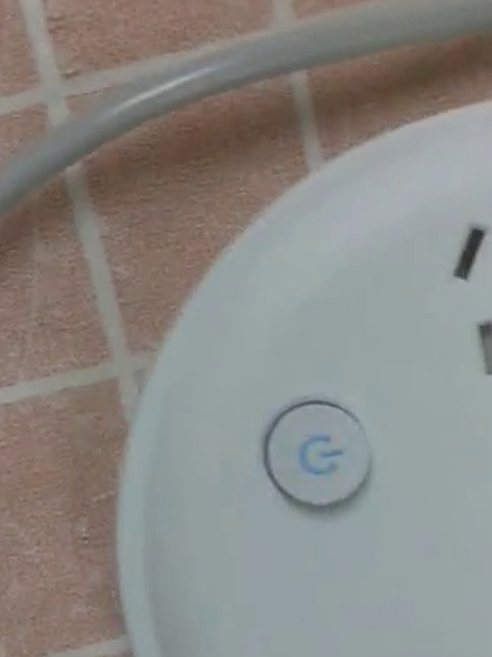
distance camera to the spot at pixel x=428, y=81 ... 25.4 cm
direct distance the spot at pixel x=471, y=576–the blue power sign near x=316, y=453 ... 3.3 cm
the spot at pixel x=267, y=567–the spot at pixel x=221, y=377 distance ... 3.2 cm
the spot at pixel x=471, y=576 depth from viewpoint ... 22.4 cm
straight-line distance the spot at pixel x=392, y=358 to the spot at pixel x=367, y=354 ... 0.4 cm
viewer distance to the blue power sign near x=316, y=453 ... 22.0 cm
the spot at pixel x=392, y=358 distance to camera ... 22.2 cm
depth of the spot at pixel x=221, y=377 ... 22.0 cm
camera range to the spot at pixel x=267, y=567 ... 22.1 cm
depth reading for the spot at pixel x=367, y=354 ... 22.2 cm
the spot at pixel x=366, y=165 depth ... 22.4 cm
